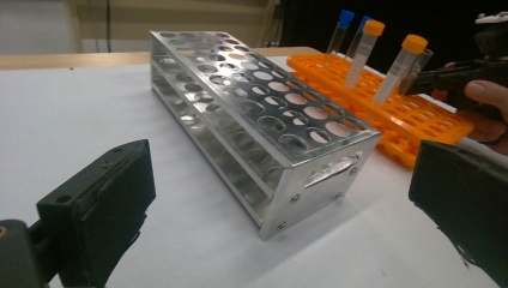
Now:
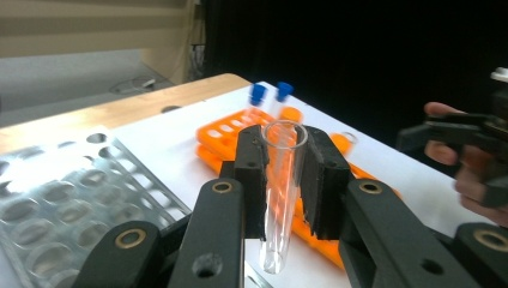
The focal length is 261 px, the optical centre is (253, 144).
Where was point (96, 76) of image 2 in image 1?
hidden
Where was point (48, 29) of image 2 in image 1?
[155, 18]
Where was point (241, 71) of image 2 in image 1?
hidden
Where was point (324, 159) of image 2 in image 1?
on the gripper
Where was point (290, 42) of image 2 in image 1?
hidden
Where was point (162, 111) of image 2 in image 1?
hidden
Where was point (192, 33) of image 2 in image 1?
[269, 30]
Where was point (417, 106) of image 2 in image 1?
hidden
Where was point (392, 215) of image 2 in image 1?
on the gripper
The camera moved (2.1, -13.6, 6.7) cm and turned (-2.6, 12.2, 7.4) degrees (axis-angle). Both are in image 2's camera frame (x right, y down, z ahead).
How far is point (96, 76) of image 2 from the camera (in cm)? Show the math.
Match in image 1: hidden, so can't triangulate
Depth by eye ≈ 180.2 cm
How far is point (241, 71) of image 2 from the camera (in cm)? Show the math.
Match in image 1: hidden, so can't triangulate
Depth by eye ≈ 147.9 cm
